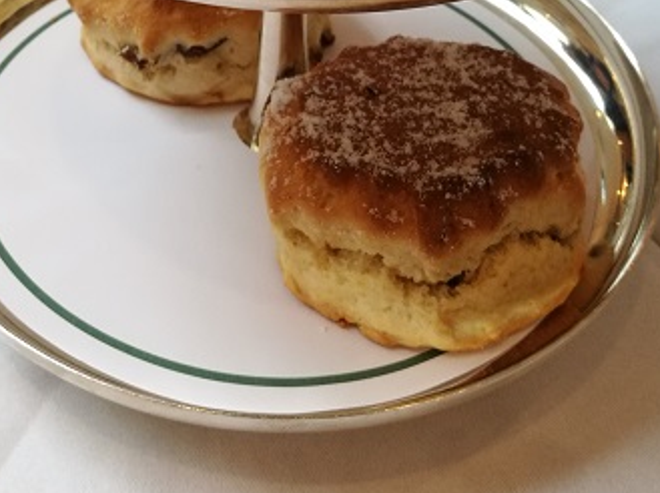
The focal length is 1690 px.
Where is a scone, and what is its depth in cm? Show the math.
Location: (424, 191)
Opposite edges: (263, 127), (580, 251)
Apparent size = √((580 - 263)² + (251 - 127)²) = 340 px
Physical size ≈ 7.3 cm
Distance = focal length · physical size / apparent size = 1690 · 7.3 / 340 = 36.3 cm
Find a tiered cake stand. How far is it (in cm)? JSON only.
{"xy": [177, 185], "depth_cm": 40.8}
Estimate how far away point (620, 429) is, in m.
0.360
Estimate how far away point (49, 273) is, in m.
0.378
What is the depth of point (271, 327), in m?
0.368
